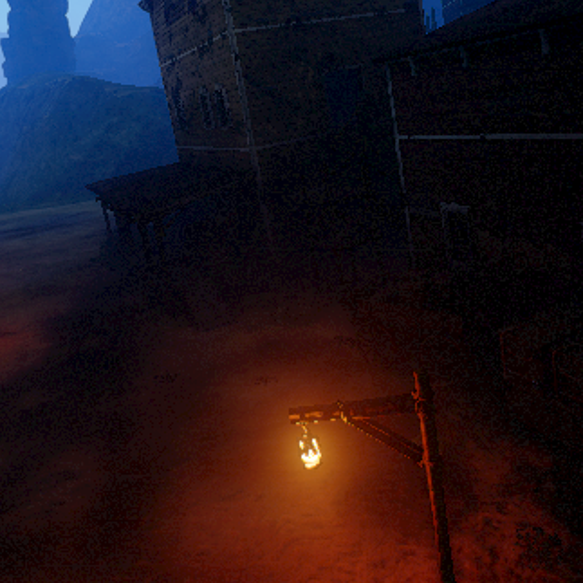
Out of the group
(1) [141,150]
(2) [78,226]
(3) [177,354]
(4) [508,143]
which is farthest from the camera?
(1) [141,150]

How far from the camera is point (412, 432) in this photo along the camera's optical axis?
1164 cm

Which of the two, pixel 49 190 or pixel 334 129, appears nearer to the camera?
pixel 334 129

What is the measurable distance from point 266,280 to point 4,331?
977 centimetres

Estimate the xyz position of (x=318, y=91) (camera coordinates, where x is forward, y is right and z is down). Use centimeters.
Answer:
(2002, 95, -730)

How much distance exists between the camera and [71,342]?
19267 millimetres

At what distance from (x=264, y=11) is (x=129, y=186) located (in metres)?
10.4

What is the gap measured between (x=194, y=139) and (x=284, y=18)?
318 inches

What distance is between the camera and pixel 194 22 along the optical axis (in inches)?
824

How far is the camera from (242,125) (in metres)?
19.5

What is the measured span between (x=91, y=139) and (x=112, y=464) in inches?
2171

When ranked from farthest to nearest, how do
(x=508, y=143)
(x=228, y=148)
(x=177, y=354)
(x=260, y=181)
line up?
(x=228, y=148)
(x=260, y=181)
(x=177, y=354)
(x=508, y=143)

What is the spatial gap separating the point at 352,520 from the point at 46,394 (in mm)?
9739

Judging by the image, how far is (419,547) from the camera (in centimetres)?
905

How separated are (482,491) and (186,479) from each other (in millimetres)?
5286

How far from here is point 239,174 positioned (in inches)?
791

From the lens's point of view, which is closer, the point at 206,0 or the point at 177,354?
the point at 177,354

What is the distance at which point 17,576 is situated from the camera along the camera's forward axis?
32.5 feet

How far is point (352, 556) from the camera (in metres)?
9.11

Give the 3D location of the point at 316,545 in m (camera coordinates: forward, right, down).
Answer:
(9.42, 0.36, 3.72)

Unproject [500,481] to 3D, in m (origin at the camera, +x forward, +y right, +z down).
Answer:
(10.03, 3.38, 2.97)

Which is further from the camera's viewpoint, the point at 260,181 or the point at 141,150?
the point at 141,150

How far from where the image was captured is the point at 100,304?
22.6m
